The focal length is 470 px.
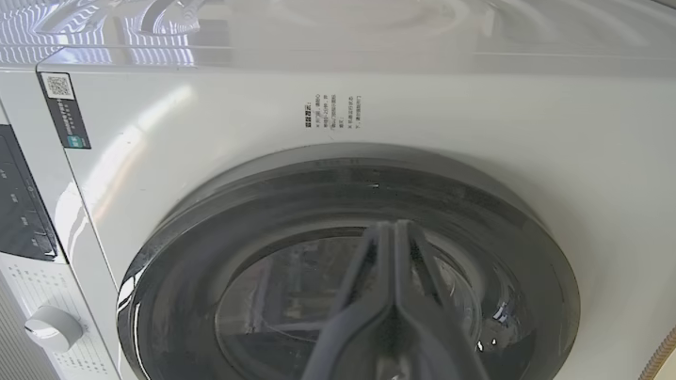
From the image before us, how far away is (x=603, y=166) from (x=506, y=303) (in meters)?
0.154

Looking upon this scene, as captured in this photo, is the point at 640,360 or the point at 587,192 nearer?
the point at 587,192

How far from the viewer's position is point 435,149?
0.371 m

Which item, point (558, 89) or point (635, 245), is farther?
point (635, 245)

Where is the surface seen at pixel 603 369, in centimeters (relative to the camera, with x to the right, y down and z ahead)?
(32.2, 21.8, 53.5)

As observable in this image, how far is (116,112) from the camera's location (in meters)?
0.369

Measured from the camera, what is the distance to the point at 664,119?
34.6cm

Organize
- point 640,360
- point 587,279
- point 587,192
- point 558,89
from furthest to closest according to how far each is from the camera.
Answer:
point 640,360 > point 587,279 > point 587,192 > point 558,89

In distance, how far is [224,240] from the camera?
15.66 inches

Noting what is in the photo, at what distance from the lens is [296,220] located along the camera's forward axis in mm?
384

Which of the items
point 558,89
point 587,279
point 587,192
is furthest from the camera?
point 587,279

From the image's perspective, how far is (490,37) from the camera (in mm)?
410

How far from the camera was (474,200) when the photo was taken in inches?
13.77

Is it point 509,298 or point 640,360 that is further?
point 640,360

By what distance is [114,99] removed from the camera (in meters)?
0.362

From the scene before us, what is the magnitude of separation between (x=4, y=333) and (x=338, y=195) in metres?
1.662

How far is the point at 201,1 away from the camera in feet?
1.671

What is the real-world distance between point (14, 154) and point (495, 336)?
472mm

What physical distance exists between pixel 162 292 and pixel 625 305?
46.8 cm

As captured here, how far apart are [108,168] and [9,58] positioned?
0.110 meters

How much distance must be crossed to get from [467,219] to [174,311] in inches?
11.38

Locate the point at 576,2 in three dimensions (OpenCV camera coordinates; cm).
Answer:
(30.5, -23.9, 54.1)

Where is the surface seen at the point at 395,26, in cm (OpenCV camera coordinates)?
(5.8, -15.9, 43.5)
